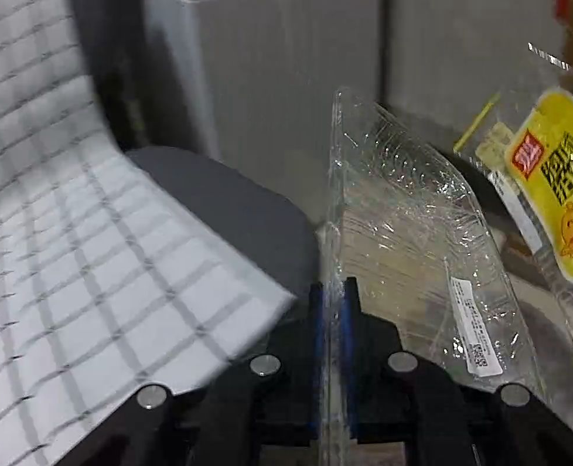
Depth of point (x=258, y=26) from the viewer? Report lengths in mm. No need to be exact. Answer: 541 mm.
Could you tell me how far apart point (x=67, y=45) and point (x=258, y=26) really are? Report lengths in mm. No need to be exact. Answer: 318 mm.
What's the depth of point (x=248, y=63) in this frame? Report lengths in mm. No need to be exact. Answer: 567 mm.
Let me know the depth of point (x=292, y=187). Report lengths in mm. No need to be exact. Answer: 775 mm.
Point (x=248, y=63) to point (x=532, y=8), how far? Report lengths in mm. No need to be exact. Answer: 662 mm.
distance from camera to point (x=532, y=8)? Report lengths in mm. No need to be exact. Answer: 562 mm.
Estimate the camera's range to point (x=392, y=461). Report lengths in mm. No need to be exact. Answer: 108 mm.
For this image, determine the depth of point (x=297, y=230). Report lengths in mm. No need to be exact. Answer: 303 mm.
